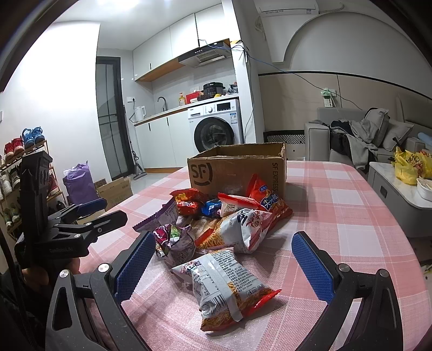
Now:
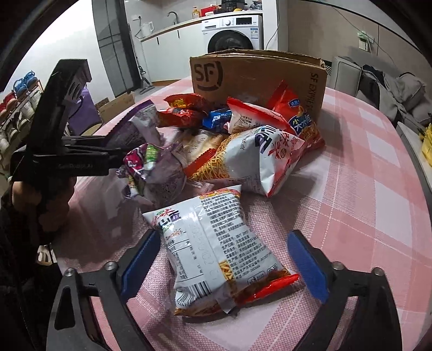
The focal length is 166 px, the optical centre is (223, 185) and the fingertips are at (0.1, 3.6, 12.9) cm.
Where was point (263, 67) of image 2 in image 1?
[239, 165]
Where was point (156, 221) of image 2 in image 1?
[185, 268]
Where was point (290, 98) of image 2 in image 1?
[260, 186]
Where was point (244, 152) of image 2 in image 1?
[232, 227]
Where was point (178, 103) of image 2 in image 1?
[181, 196]
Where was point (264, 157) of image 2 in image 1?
[244, 227]
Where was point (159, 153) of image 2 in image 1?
[180, 231]
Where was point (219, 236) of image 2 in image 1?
[225, 270]
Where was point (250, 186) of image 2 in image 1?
[239, 248]
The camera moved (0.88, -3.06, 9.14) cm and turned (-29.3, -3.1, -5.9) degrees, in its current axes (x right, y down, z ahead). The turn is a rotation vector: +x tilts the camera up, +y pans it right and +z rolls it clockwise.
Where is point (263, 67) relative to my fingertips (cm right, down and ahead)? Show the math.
In image 1: (239, 165)
Lens distortion: too large to triangulate
Depth: about 18.5 cm
Right of the camera: about 5.5 cm
Down from the camera: about -16.7 cm
From the fingertips = (right, down, depth) - fingertips = (5.5, -16.7, 18.5) - (0.1, 3.6, 12.9) = (5.4, -20.3, 5.6) cm
Is that point where the fingertips would close? no
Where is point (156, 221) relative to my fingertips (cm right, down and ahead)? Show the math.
In image 1: (185, 268)
Lens distortion: too large to triangulate
Depth: about 11.0 cm
Right of the camera: about -4.8 cm
Down from the camera: about 2.6 cm
From the fingertips = (right, down, depth) - fingertips = (-4.8, 2.6, 11.0) - (0.1, 3.6, 12.9) = (-4.9, -1.0, -1.9) cm
Is that point where the fingertips would close? maybe
